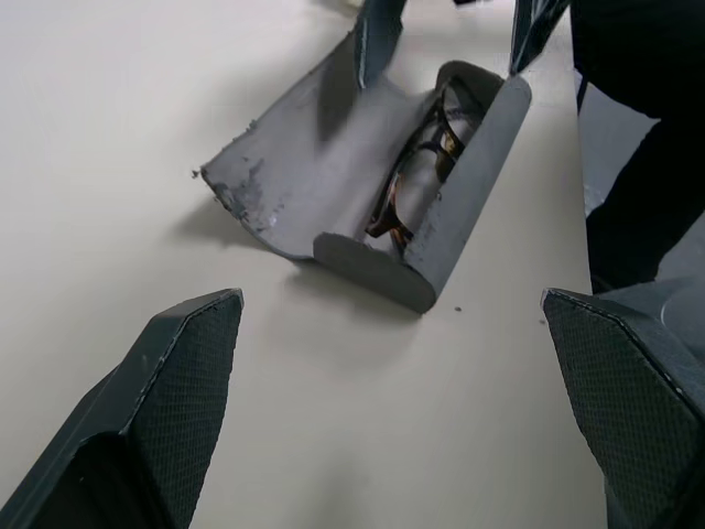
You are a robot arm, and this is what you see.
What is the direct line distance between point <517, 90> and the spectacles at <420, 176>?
Roughly 79mm
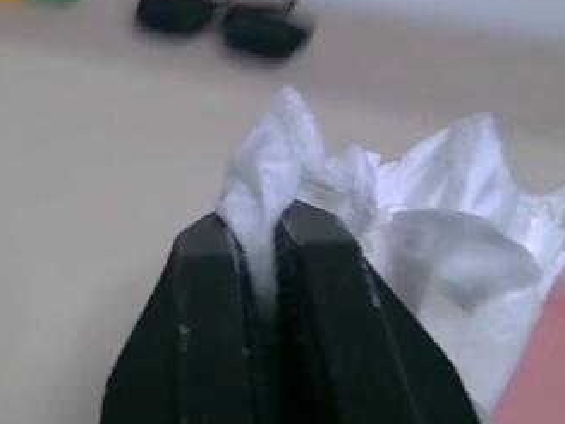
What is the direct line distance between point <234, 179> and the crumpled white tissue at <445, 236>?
Roughly 34mm
